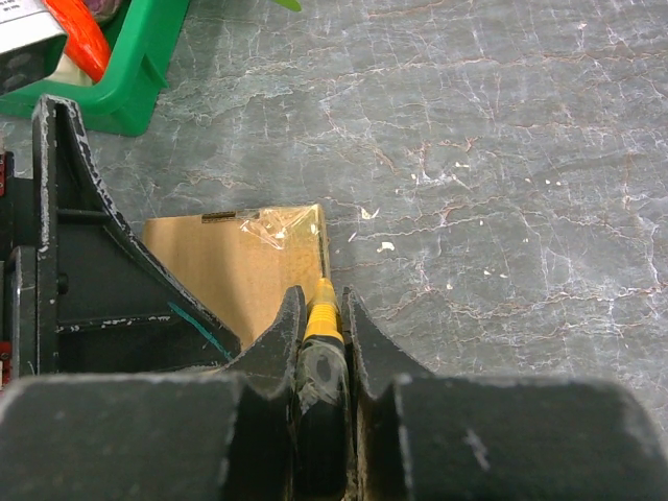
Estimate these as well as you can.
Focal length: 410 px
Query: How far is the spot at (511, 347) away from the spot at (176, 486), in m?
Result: About 0.25 m, straight-line.
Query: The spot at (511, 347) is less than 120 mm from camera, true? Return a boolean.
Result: False
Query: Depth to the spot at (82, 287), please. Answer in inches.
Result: About 6 in.
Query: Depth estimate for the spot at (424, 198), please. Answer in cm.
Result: Depth: 27 cm.
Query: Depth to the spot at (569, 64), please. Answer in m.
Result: Somewhere near 0.29 m.
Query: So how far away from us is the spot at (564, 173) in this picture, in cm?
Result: I'd say 27 cm.
